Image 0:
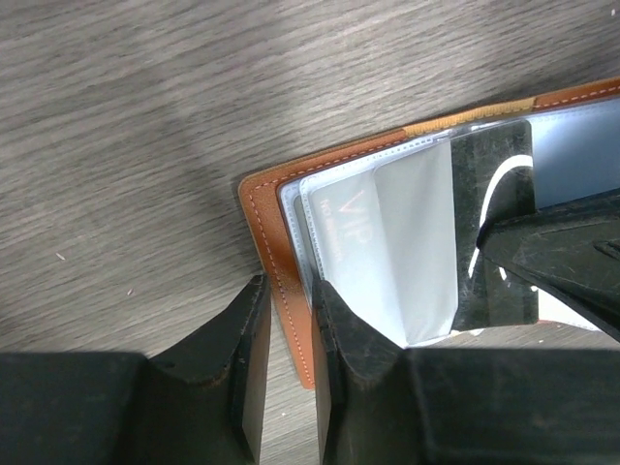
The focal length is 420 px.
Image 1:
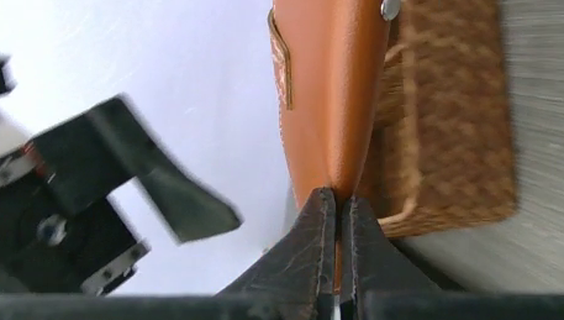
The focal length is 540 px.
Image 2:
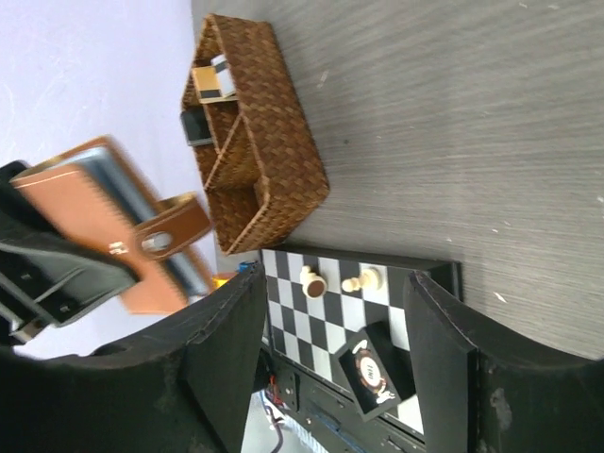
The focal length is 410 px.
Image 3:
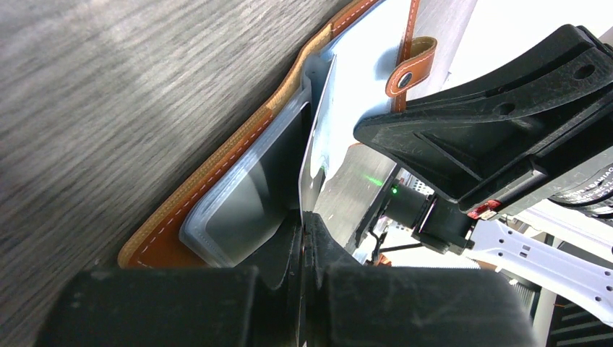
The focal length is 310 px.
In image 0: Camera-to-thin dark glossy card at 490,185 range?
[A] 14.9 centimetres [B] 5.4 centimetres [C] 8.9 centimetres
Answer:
A
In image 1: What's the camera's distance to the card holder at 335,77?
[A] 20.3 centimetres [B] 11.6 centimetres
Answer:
B
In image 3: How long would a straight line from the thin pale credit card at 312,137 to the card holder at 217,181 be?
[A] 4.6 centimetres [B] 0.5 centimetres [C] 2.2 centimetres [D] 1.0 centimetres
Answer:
A
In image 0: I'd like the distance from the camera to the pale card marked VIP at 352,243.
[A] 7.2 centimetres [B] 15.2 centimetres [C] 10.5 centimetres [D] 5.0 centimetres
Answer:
B
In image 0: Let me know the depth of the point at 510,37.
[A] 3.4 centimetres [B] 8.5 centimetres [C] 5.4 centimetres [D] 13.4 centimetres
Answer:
D
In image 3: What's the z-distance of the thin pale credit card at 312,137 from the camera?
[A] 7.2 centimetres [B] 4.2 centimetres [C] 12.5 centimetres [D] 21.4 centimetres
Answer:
C
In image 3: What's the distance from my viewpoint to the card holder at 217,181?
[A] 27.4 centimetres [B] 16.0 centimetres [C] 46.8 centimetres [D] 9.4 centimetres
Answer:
D
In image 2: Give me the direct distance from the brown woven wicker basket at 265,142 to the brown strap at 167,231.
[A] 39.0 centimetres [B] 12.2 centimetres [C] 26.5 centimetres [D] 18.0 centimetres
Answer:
C
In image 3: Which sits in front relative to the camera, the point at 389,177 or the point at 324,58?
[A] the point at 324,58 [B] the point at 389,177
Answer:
A
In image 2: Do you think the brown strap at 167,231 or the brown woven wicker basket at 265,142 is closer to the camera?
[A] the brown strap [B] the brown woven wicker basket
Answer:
A
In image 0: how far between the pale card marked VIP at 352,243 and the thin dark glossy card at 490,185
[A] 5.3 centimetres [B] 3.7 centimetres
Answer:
A
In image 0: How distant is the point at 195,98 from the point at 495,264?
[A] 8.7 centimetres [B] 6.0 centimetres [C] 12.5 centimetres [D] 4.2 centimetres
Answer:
C
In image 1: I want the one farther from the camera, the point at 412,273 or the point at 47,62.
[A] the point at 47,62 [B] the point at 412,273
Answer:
A
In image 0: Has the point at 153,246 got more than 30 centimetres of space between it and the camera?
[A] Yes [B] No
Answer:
B
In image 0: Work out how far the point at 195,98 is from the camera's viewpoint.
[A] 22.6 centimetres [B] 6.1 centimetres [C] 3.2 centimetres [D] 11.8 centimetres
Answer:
D
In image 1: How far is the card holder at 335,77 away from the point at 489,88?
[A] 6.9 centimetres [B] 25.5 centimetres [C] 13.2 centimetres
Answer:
B
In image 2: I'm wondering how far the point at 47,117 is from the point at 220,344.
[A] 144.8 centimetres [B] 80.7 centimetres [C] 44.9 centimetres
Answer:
B
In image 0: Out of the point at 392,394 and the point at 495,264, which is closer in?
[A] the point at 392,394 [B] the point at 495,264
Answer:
A
